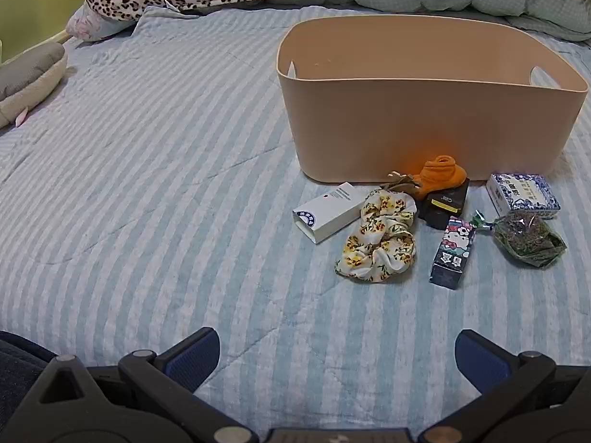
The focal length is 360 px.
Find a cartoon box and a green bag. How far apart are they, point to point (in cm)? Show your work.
Cartoon box: at (453, 251), depth: about 26.2 cm
Green bag: at (528, 239), depth: about 26.6 cm
Difference across the image: about 6.9 cm
Depth difference = 26.6 - 26.2 = 0.4 cm
Straight-line distance = sqrt(difference across the image^2 + depth difference^2) = sqrt(6.9^2 + 0.4^2) = 6.9 cm
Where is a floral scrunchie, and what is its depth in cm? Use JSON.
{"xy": [379, 239], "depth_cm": 27.2}
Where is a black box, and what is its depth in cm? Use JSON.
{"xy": [443, 208], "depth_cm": 28.7}
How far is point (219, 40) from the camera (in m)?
0.62
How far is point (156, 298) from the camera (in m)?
0.27
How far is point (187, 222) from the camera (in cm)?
31.5
